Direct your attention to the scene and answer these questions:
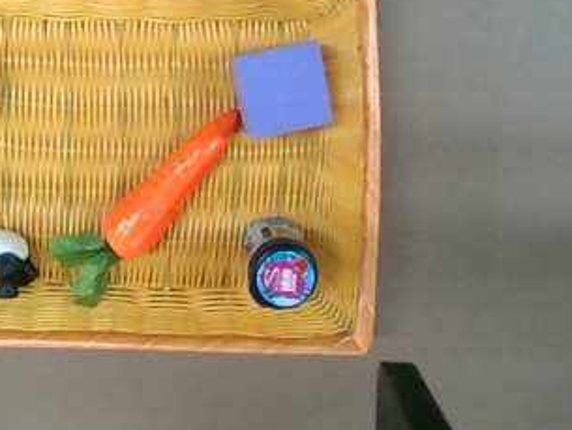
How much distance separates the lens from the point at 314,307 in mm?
587

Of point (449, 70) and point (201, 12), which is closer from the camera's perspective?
point (201, 12)

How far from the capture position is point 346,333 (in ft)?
1.86

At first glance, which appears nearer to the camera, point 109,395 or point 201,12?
point 201,12

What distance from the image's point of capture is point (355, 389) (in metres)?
0.64

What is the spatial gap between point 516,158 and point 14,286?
1.367 feet

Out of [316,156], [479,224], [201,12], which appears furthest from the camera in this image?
[479,224]

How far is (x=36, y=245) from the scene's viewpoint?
0.58m

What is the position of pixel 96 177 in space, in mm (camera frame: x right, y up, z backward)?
(-152, 30, -572)

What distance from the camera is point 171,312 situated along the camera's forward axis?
1.888 feet

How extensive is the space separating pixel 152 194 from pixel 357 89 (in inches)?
6.71

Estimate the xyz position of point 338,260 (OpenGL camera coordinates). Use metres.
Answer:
(0.039, -0.033, -0.576)

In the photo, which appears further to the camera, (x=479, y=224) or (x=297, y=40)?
(x=479, y=224)

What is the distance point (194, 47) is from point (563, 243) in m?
0.35

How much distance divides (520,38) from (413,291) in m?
0.23

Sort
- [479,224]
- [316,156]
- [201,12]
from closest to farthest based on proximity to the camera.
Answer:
[201,12] < [316,156] < [479,224]

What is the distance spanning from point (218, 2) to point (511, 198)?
0.956 feet

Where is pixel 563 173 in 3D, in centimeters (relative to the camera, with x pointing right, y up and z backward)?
(22.8, 3.6, -62.8)

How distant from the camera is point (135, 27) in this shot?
0.55m

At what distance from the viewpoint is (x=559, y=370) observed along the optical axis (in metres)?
0.66

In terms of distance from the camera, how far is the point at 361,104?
534mm

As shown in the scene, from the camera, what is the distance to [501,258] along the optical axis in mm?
636

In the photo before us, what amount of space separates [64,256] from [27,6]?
0.20 metres
